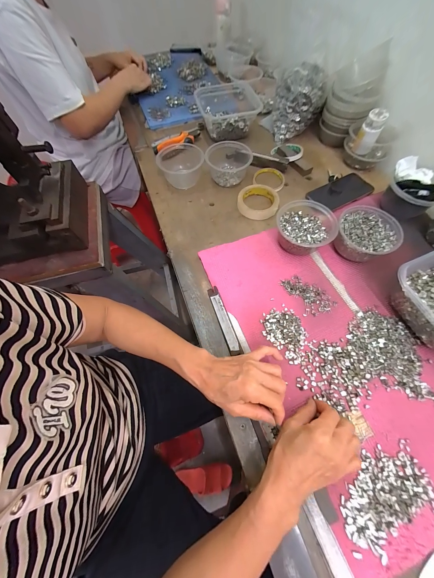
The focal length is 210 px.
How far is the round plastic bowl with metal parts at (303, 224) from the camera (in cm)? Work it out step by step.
Edges: (276, 227), (338, 227)
Physical size: about 12.8 cm
Size in pixels = 338 - 276 = 62 px
Distance = focal length * physical size / size in pixels = 210 * 12.8 / 62 = 43.4 cm
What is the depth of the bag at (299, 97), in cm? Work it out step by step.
Edges: (304, 61), (291, 138)
Physical size: about 22.3 cm
Size in pixels = sqrt((304 - 291)^2 + (138 - 61)^2) = 78 px
Distance = focal length * physical size / size in pixels = 210 * 22.3 / 78 = 60.0 cm
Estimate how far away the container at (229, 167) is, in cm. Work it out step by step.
Edges: (205, 158), (253, 158)
Physical size: about 12.6 cm
Size in pixels = 253 - 205 = 48 px
Distance = focal length * physical size / size in pixels = 210 * 12.6 / 48 = 55.1 cm
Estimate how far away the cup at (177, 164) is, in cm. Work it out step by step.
Edges: (155, 160), (204, 160)
Physical size: about 12.8 cm
Size in pixels = 204 - 155 = 49 px
Distance = focal length * physical size / size in pixels = 210 * 12.8 / 49 = 54.9 cm
